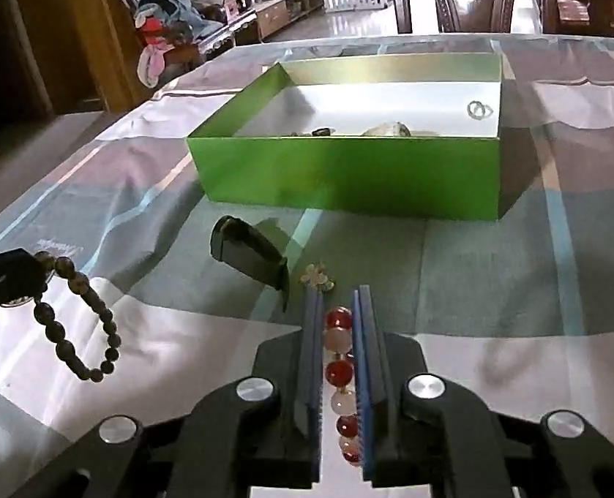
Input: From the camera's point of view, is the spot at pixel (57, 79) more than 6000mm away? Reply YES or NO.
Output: NO
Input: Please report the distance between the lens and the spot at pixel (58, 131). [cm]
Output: 333.6cm
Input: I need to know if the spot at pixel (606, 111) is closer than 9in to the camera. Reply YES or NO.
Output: NO
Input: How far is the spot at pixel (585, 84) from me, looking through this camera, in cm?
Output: 46.6cm
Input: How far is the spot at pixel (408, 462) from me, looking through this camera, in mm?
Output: 69mm
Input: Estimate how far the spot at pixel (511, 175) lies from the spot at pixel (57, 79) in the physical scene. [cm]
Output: 429.8cm
